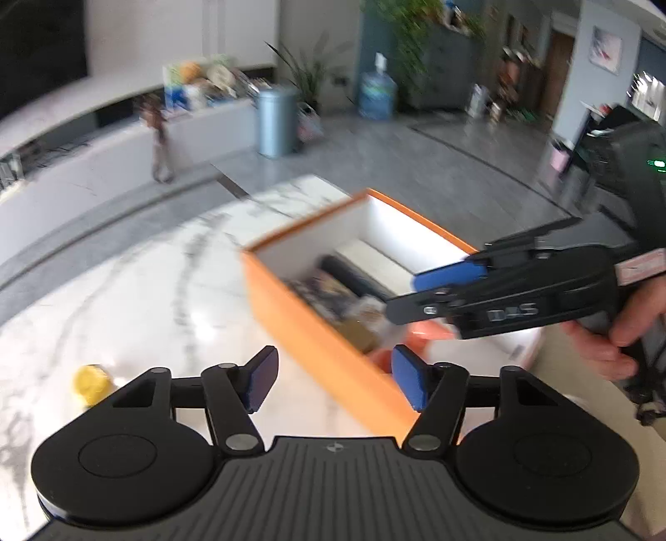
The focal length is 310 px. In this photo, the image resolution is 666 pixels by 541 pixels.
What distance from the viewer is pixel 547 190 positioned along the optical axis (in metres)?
1.80

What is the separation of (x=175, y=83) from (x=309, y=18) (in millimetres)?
1049

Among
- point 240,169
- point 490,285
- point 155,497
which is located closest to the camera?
point 155,497

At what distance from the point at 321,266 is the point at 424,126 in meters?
2.49

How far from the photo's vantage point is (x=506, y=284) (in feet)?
0.46

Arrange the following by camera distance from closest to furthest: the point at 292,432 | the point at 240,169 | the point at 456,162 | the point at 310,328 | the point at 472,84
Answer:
the point at 310,328, the point at 292,432, the point at 240,169, the point at 456,162, the point at 472,84

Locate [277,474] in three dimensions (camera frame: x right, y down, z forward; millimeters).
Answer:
(-11, 37, 50)

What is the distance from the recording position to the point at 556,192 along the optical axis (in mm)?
1812

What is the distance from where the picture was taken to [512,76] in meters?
3.10

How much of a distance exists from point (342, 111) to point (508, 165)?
56.00 inches

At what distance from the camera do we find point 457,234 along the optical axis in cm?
127.1

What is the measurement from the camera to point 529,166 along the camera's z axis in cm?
208.1

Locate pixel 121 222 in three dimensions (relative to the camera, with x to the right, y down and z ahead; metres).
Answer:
(-1.001, -0.265, 1.201)

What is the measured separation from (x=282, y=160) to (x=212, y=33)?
0.96 meters

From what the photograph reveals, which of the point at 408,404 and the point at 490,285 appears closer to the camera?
the point at 490,285

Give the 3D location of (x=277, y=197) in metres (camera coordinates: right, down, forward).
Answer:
(-0.114, -0.163, 0.603)

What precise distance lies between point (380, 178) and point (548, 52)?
13.773ft

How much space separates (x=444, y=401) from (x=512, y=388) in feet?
0.07

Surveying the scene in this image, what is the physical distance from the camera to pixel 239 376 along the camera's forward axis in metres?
0.10

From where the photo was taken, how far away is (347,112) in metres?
2.39

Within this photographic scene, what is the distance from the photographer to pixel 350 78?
2.19m

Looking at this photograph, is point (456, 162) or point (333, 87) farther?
point (333, 87)
